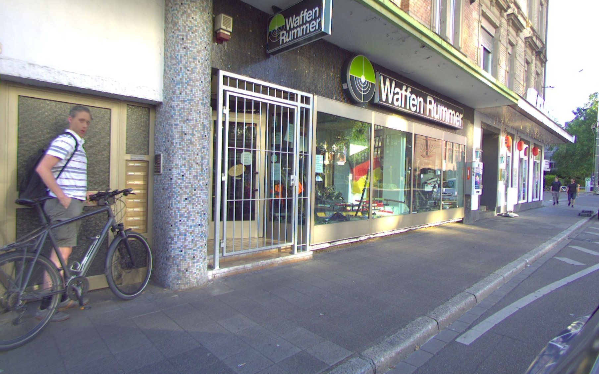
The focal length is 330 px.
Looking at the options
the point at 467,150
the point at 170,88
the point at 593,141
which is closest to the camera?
the point at 170,88

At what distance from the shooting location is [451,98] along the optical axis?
9352mm

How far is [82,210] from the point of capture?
3.28 meters

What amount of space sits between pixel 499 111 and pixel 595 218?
653 cm

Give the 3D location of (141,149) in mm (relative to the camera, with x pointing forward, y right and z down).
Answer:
(4124, -1995, -455)

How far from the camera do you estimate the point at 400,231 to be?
809 cm

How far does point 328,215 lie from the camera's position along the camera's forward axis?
22.2ft

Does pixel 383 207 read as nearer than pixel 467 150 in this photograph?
Yes

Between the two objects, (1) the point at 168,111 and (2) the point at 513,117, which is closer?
(1) the point at 168,111

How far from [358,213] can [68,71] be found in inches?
212

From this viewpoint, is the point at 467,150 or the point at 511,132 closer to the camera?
the point at 467,150

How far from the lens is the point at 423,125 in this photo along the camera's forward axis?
8258 millimetres

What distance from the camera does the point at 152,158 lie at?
167 inches

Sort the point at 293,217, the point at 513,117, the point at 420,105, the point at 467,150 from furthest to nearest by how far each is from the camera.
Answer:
1. the point at 513,117
2. the point at 467,150
3. the point at 420,105
4. the point at 293,217

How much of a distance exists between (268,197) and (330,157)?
262cm

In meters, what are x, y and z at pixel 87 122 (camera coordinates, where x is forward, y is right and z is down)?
(3.46, -2.26, -0.66)

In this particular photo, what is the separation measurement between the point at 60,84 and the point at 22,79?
1.00ft

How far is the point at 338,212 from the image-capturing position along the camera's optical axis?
6.78m

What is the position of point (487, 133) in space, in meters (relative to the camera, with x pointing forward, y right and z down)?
(13.38, 7.63, -2.11)

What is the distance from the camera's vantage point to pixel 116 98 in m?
3.94

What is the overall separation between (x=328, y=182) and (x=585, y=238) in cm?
693

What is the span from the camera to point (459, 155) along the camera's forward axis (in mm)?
10692

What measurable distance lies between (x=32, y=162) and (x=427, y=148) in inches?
414
